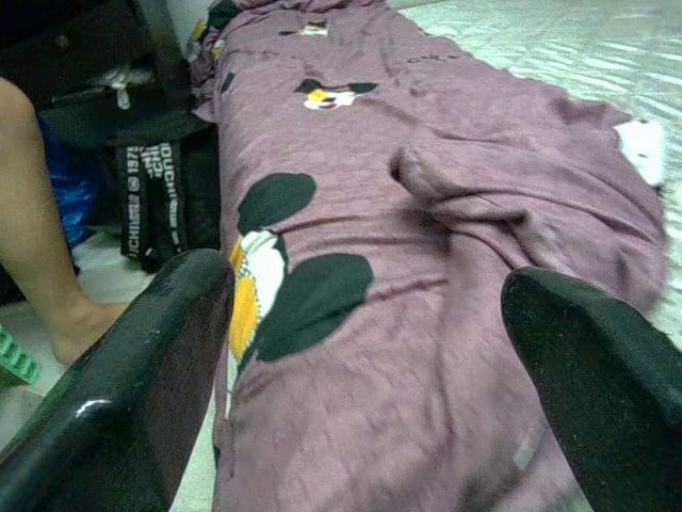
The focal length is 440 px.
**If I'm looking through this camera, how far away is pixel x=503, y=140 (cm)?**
31.8 cm.

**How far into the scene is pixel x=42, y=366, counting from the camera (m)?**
0.868 m.

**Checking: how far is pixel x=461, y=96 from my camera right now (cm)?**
58.5 cm.

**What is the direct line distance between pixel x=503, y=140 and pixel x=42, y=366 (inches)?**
37.7 in.

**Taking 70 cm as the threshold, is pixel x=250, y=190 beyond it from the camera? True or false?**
False.

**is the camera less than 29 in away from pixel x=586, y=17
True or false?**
False.

